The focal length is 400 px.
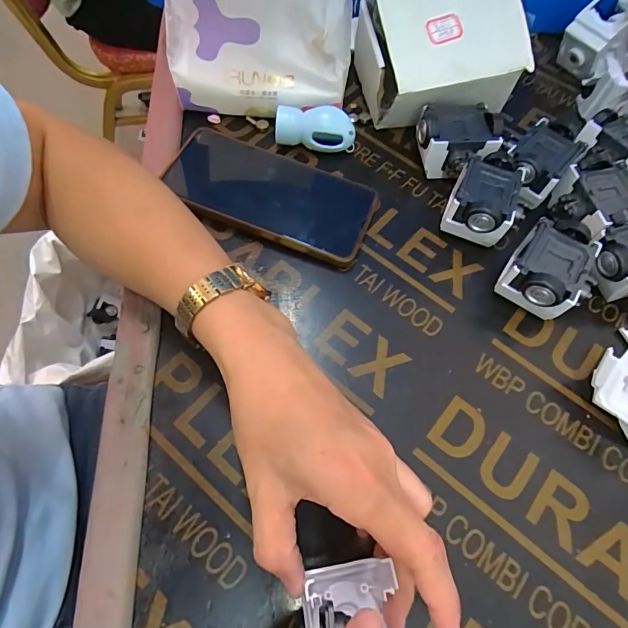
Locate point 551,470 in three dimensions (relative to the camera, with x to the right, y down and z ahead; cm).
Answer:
(14.6, 9.6, 24.8)

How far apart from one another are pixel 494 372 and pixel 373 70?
25.6 centimetres

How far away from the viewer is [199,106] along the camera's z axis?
1.165 ft

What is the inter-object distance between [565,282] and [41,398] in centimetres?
47.8

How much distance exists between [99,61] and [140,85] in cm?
10.4

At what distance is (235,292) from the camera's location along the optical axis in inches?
8.62

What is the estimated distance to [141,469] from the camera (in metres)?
0.23

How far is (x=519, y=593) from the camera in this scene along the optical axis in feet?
0.72

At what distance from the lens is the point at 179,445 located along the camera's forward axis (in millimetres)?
245

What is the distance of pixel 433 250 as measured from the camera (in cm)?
31.5

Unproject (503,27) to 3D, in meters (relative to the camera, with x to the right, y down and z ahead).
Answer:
(0.152, -0.229, 0.322)

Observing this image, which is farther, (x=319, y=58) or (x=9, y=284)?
(x=9, y=284)

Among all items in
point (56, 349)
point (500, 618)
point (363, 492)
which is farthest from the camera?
point (56, 349)

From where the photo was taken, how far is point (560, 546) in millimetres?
231

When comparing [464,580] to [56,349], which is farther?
[56,349]

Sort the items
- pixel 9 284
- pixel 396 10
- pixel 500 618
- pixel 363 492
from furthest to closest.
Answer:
pixel 9 284, pixel 396 10, pixel 500 618, pixel 363 492

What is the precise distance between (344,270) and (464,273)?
93mm

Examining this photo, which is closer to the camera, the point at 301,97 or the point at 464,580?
the point at 464,580

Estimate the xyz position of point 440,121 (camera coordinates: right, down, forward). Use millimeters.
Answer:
(101, -155, 323)

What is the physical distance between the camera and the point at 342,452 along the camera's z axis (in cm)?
17.7

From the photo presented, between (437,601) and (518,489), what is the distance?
0.352 ft

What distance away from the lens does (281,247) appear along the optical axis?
30.4 centimetres

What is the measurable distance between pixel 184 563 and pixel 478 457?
0.18 metres
